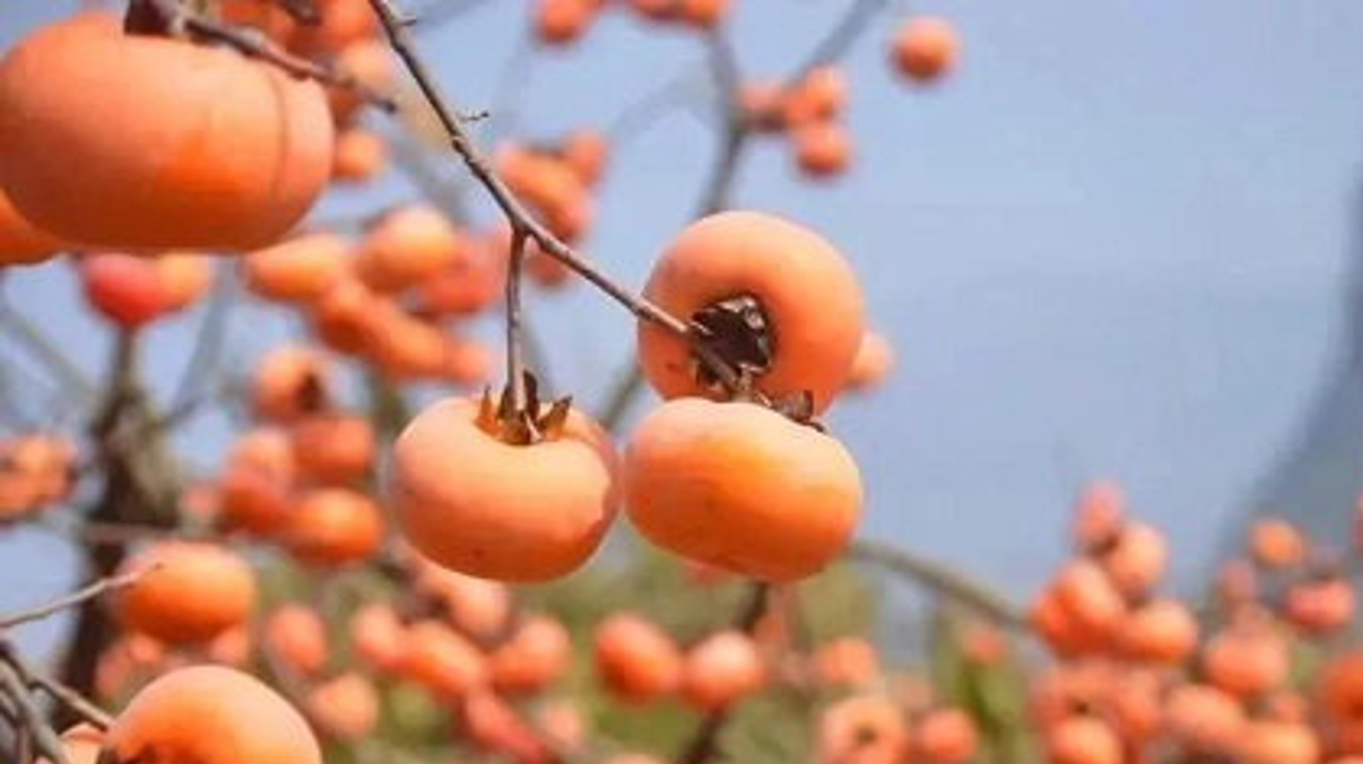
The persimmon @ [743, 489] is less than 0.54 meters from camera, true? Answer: No
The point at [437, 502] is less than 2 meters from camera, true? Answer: Yes
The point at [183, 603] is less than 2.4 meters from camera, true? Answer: Yes
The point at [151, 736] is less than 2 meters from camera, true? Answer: Yes
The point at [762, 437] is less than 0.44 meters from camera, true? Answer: No
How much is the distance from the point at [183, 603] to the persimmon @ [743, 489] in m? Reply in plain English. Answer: Roughly 0.28 meters.
